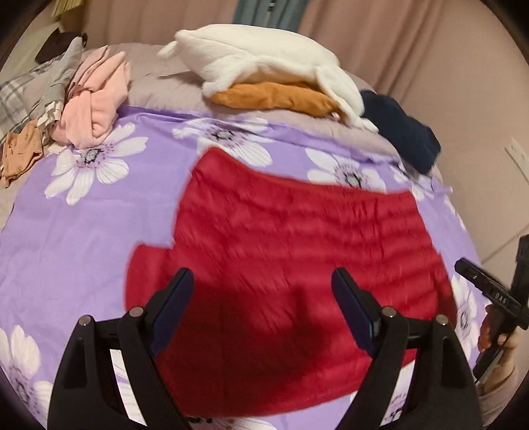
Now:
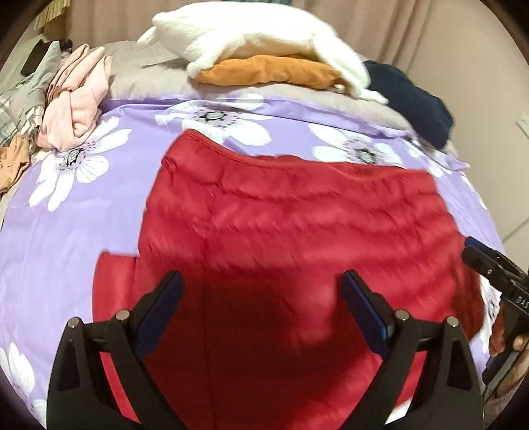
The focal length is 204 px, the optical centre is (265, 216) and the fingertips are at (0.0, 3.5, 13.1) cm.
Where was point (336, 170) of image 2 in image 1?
[326, 190]
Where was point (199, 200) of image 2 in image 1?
[220, 205]
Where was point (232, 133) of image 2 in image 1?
[240, 153]
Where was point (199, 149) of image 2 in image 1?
[222, 163]
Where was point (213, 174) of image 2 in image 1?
[232, 185]
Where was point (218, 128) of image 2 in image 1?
[227, 147]
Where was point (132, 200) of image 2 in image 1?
[152, 205]
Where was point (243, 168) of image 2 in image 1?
[255, 182]
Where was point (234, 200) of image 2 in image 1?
[246, 208]
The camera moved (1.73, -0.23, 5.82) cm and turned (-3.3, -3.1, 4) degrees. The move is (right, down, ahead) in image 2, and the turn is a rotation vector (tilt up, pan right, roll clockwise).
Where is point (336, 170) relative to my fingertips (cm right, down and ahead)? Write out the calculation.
In image 1: (326, 190)
Lens distortion: small
Without the rotation = (326, 190) rotated by (3.3, 3.1, -4) degrees = (336, 173)
Parallax in y = 173 - 170 = 3 px, too small to triangulate
Depth ≈ 19.2 cm
Right of the camera ≈ 7.1 cm
Down from the camera ≈ -4.7 cm
From the fingertips = (right, down, depth) - fingertips = (7.1, -4.7, 19.2) - (0.0, 3.5, 13.1) = (7.1, -8.2, 6.1) cm
Between the fingers? no
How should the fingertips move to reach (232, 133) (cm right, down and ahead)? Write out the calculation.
In image 1: (240, 153)
Lens distortion: small
Without the rotation = (240, 153) rotated by (3.3, 3.1, -4) degrees = (246, 142)
Parallax in x = 246 - 232 = 14 px
Pixels from centre = 246 - 265 = -19 px
Depth = (focal length · move right - pixels from centre · move ahead) / parallax = (204 · 1.73 - (-19) · 5.82) / 14 = (352.92 - (-110.58)) / 14 = 463.5 / 14 = 33.1 cm
Right of the camera ≈ -5.6 cm
Down from the camera ≈ -14.5 cm
From the fingertips = (right, down, depth) - fingertips = (-5.6, -14.5, 33.1) - (0.0, 3.5, 13.1) = (-5.6, -18.0, 20.0) cm
Between the fingers? no
